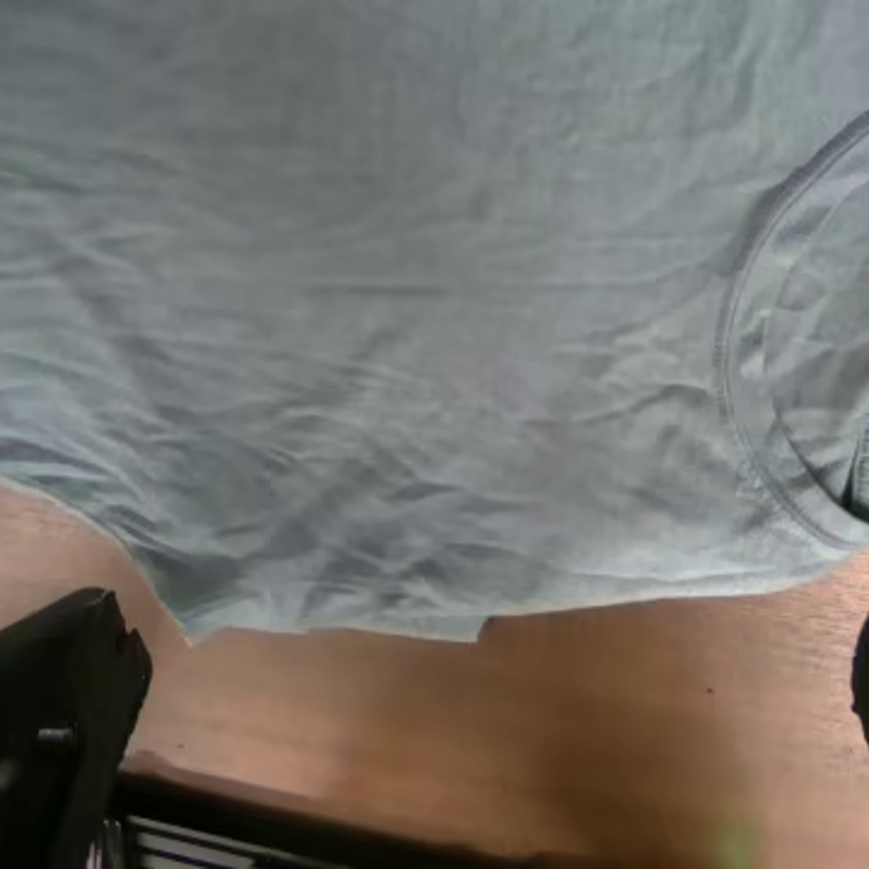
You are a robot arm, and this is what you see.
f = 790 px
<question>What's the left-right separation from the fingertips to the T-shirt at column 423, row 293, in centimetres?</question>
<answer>About 2.9 centimetres to the left.</answer>
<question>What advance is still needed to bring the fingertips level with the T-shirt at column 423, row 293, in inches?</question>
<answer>Roughly 8.9 inches.</answer>
